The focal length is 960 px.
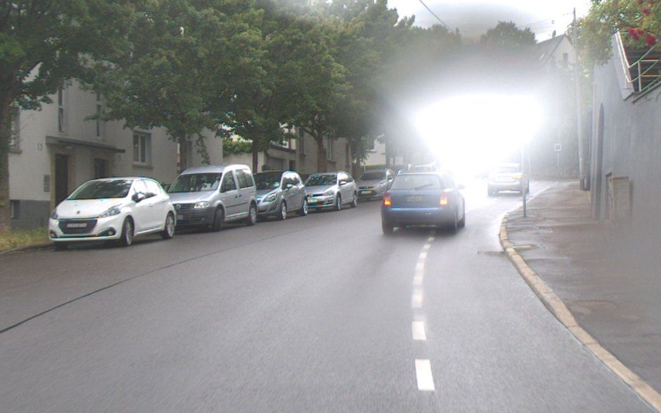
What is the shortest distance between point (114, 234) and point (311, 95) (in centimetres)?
1805

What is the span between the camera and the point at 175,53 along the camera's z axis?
29.0m

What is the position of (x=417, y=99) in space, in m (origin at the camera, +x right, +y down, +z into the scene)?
(5.13, -6.02, 56.66)

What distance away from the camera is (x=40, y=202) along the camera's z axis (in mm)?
29615

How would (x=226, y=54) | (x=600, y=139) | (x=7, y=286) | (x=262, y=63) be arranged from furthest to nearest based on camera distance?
(x=262, y=63) → (x=226, y=54) → (x=600, y=139) → (x=7, y=286)

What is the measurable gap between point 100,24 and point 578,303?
681 inches

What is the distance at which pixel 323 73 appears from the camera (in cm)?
3877

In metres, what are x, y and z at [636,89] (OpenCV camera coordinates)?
(6.78, -2.46, 20.97)

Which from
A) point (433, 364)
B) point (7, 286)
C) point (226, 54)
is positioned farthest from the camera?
point (226, 54)

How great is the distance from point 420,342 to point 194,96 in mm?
22368

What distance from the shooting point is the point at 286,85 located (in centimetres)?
3857

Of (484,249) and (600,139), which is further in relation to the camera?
(600,139)

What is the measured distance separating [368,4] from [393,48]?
11.3 feet

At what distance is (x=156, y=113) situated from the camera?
3015 centimetres

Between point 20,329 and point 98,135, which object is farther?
point 98,135

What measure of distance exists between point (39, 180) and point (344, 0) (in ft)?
91.2

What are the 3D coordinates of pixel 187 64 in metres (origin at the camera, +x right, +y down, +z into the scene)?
(-4.71, -4.46, 31.72)

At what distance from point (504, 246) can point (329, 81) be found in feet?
72.2

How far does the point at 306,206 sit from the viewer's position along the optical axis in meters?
34.7

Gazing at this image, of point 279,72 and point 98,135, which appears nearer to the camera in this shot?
point 98,135

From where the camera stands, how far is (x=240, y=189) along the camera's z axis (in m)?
28.3

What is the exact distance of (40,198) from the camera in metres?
29.6

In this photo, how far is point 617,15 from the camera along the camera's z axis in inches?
703
